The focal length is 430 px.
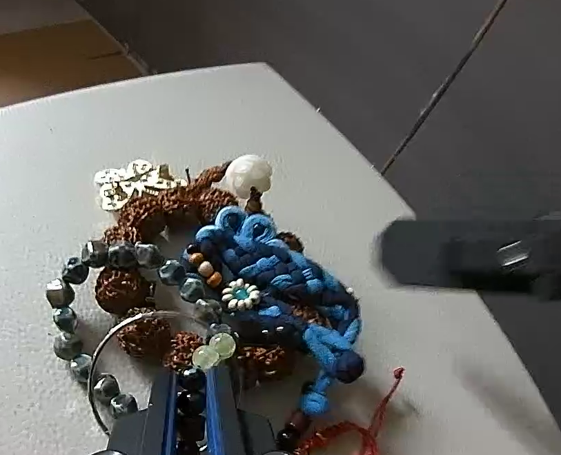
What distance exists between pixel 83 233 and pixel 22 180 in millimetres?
41

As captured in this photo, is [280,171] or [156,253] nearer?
[156,253]

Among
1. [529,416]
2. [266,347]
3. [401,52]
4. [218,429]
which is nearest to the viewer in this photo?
[218,429]

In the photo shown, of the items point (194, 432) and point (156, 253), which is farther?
point (156, 253)

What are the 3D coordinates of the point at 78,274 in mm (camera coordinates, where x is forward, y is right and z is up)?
(134, -69, -16)

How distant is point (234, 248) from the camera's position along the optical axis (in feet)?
0.534

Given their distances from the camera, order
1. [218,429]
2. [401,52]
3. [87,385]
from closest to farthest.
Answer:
[218,429] → [87,385] → [401,52]

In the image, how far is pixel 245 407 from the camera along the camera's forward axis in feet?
0.473

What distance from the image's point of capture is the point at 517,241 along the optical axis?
89 millimetres

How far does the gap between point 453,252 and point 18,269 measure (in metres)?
0.147

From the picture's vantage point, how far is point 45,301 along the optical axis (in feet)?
0.444

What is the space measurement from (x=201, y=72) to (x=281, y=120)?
63mm

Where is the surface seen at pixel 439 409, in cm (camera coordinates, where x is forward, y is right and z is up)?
(17.9, 7.9, -8.3)

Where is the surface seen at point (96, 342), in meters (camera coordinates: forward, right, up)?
(0.135, -0.064, -0.040)

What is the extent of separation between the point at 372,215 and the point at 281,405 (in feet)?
0.415

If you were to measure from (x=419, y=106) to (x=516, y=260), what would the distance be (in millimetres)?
547

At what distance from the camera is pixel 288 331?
0.142 metres

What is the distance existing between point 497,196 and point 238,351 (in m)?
0.516

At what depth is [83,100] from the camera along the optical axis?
0.685 ft

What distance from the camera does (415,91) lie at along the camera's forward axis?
0.577m

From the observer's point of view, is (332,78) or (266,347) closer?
(266,347)

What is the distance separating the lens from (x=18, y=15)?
99.7cm

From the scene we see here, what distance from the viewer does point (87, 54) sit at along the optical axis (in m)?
0.978
